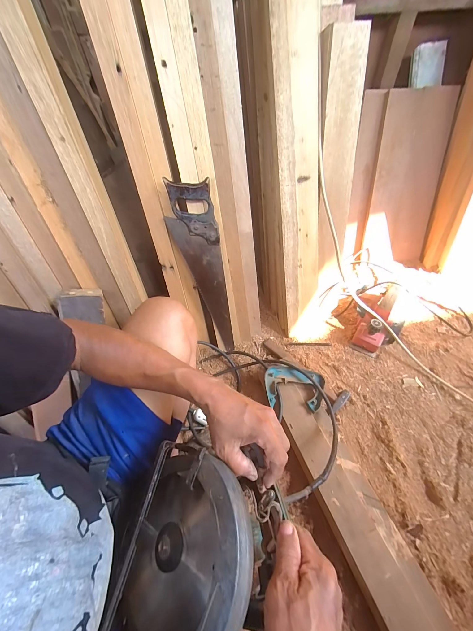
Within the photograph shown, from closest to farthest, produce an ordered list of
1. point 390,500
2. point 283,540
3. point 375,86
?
1. point 283,540
2. point 390,500
3. point 375,86

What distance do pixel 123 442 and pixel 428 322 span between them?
94.1 centimetres

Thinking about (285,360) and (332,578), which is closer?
(332,578)

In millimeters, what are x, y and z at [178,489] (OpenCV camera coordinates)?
(-79, 236, 335)

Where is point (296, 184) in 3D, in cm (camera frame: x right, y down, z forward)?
(15.3, -33.2, 62.7)

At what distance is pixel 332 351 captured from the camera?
0.781m

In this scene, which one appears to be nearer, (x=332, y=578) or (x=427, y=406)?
(x=332, y=578)

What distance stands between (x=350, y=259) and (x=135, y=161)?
0.846 meters

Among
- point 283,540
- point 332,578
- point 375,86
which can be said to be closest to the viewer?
point 332,578

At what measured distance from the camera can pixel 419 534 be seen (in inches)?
19.63

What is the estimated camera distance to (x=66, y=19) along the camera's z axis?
0.567 m

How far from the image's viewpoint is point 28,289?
0.495 meters

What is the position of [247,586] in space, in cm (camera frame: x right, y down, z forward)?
(1.1, 26.3, 24.0)

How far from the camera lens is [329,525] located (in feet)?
1.689

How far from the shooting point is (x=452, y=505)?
0.537 meters

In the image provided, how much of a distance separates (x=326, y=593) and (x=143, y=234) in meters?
0.862

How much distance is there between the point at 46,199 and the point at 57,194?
0.068 feet

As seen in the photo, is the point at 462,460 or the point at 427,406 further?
the point at 427,406

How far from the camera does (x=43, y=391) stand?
0.309 m

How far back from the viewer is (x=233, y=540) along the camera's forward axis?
0.253 m

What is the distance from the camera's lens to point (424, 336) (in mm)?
793

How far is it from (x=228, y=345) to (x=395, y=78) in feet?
3.829

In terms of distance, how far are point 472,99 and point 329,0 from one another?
56.1 cm
